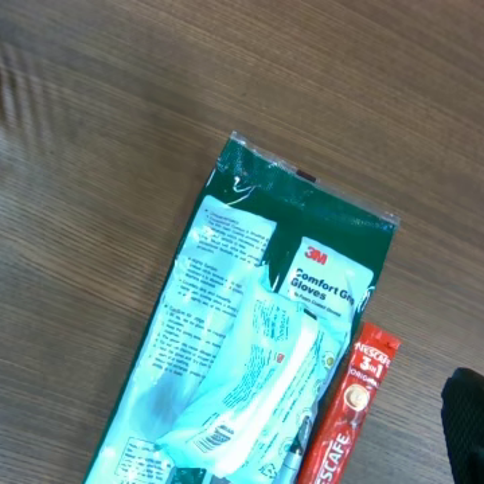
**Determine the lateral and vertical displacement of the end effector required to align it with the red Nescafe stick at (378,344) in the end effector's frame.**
The alignment correction needed for the red Nescafe stick at (378,344) in the tool frame is 11.4 cm right and 12.6 cm down.

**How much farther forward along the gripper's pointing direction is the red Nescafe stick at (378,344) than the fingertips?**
I'd say 17.2 cm.

